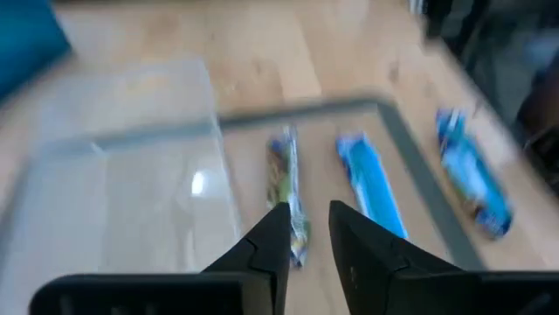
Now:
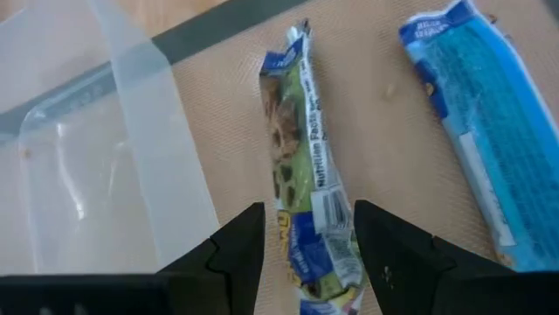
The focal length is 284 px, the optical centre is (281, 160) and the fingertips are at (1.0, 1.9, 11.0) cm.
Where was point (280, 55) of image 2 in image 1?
[281, 141]
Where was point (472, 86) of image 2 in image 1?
[362, 167]
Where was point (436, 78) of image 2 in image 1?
[349, 163]
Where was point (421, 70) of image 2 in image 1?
[343, 159]
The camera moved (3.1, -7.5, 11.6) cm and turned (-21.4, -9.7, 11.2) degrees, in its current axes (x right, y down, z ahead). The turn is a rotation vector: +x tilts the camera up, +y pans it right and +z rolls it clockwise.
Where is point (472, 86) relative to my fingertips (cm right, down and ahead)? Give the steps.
In image 1: (362, 167)
Lens distortion: small
Without the rotation = (362, 167) rotated by (21.4, 9.7, -11.2) degrees = (415, 29)
Disparity in x = 415 - 472 = -57 px
Pixels from centre = 415 - 281 = 134 px
Depth = (focal length * move right - pixels from centre * move ahead) / disparity = (284 * 3.1 - 134 * 11.6) / (-57) = (880.4 - 1554.4) / (-57) = -674 / (-57) = 11.8 cm
Right of the camera ≈ 8.1 cm
Down from the camera ≈ -3.1 cm
Offset = (right, down, depth) - fingertips = (8.1, -3.1, 11.8) - (1.0, 1.9, 11.0) = (7.1, -5.0, 0.8) cm
Between the fingers? no
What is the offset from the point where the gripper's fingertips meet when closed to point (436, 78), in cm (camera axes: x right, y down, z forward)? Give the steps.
In image 1: (349, 163)
Lens distortion: small
Without the rotation = (349, 163) rotated by (21.4, 9.7, -11.2) degrees = (399, 28)
Disparity in y = 28 - 78 = -50 px
Pixels from centre = 28 - 160 = -132 px
Depth = (focal length * move down - pixels from centre * move ahead) / disparity = (284 * (-7.5) - (-132) * 11.6) / (-50) = (-2130 - (-1531.2)) / (-50) = -598.8 / (-50) = 12.0 cm
Right of the camera = (x - centre x) * depth / focal length = (436 - 281) * 12.0 / 284 = 6.5 cm
Down from the camera = (y - centre y) * depth / focal length = (78 - 160) * 12.0 / 284 = -3.5 cm
Offset = (right, down, depth) - fingertips = (6.5, -3.5, 12.0) - (1.0, 1.9, 11.0) = (5.5, -5.4, 1.0) cm
Between the fingers? no
